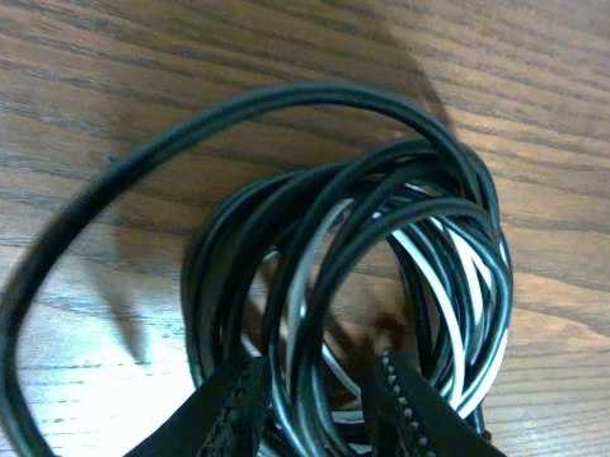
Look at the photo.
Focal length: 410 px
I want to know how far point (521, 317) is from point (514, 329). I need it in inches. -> 0.2in
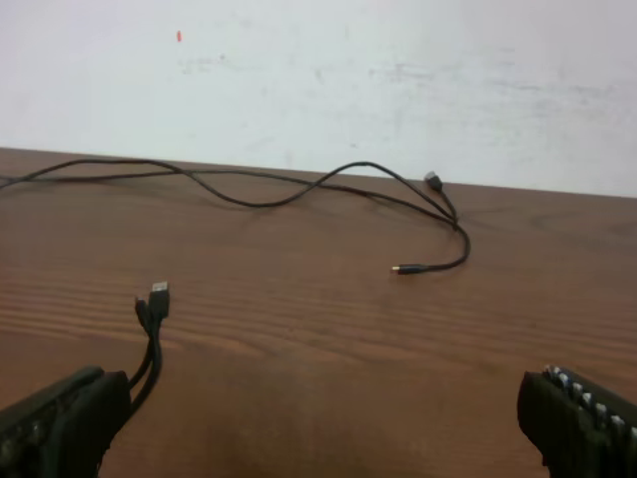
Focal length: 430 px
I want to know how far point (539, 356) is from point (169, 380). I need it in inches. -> 11.0in
